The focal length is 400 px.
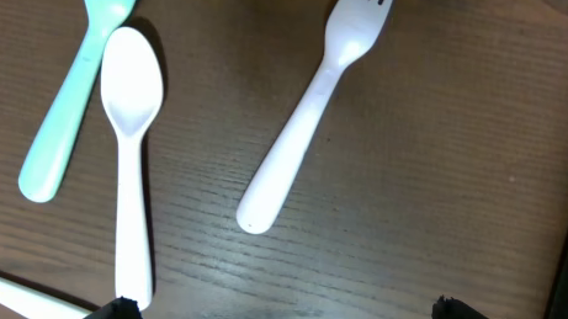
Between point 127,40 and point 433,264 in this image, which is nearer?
point 127,40

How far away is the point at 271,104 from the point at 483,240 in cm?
14.5

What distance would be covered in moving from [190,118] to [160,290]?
4.15 inches

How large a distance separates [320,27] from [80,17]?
0.126 m

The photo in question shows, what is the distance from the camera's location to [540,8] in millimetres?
208

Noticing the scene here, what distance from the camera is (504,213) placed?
22.7cm

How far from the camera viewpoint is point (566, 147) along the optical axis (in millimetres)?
220

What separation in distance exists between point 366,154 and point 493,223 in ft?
0.278

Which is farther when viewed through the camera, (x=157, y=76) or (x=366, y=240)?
(x=366, y=240)

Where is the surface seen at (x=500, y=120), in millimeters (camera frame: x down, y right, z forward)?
(-21, 118, 218)

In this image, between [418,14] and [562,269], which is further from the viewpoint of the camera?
[562,269]

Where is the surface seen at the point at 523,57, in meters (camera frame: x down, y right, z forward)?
(-0.054, 0.126, 0.212)

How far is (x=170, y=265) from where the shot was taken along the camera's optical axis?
23.5 cm

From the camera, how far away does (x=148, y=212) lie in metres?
0.230

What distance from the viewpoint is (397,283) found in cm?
23.5

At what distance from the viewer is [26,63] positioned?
0.217 metres

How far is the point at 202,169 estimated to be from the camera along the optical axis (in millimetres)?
225

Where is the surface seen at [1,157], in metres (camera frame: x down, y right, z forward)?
(-0.001, -0.161, 0.226)

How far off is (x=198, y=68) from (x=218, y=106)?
2.2 cm

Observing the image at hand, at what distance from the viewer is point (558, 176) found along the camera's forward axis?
22.2 cm

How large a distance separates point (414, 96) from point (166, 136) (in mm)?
137
